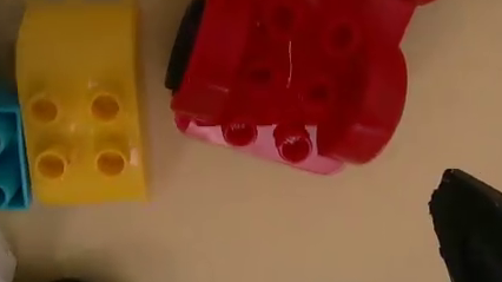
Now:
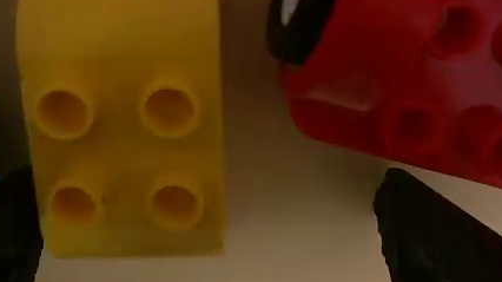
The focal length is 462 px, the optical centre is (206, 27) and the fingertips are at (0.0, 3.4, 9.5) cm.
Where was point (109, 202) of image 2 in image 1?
[72, 164]
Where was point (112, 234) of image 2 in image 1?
[75, 184]
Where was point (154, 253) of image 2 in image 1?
[101, 196]
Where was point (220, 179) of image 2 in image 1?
[139, 150]
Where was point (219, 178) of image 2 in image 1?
[138, 150]
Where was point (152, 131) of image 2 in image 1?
[96, 121]
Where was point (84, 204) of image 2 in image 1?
[58, 165]
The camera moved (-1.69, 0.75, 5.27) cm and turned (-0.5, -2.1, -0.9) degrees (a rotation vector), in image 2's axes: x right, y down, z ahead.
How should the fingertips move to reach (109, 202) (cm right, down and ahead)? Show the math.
In image 1: (72, 164)
Lens distortion: small
Corrected for the turn = (72, 164) rotated by (0.5, 2.1, 0.9) degrees = (88, 156)
Disparity in y = 156 - 202 = -46 px
Pixels from centre = 156 - 27 = 129 px
Depth = (focal length * move down - pixels from centre * move ahead) / disparity = (462 * 0.75 - 129 * 5.27) / (-46) = (346.5 - 679.83) / (-46) = -333.33 / (-46) = 7.2 cm
Right of the camera = (x - centre x) * depth / focal length = (109 - 206) * 7.2 / 462 = -1.5 cm
Down from the camera = (y - centre y) * depth / focal length = (202 - 27) * 7.2 / 462 = 2.7 cm
Offset = (right, down, depth) - fingertips = (-1.5, 2.7, 7.2) - (0.0, 3.4, 9.5) = (-1.5, -0.7, -2.3) cm
Would closing now pinch that exact spot? maybe
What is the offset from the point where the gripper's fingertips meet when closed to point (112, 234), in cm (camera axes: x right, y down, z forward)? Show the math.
In image 1: (75, 184)
Lens distortion: small
Corrected for the turn = (75, 184) rotated by (0.5, 2.1, 0.9) degrees = (91, 176)
Disparity in y = 176 - 234 = -58 px
Pixels from centre = 176 - 27 = 149 px
Depth = (focal length * move down - pixels from centre * move ahead) / disparity = (462 * 0.75 - 149 * 5.27) / (-58) = (346.5 - 785.23) / (-58) = -438.73 / (-58) = 7.6 cm
Right of the camera = (x - centre x) * depth / focal length = (112 - 206) * 7.6 / 462 = -1.5 cm
Down from the camera = (y - centre y) * depth / focal length = (234 - 27) * 7.6 / 462 = 3.4 cm
Offset = (right, down, depth) - fingertips = (-1.5, 3.4, 7.6) - (0.0, 3.4, 9.5) = (-1.5, 0.0, -1.9) cm
Would closing now pinch that exact spot? yes
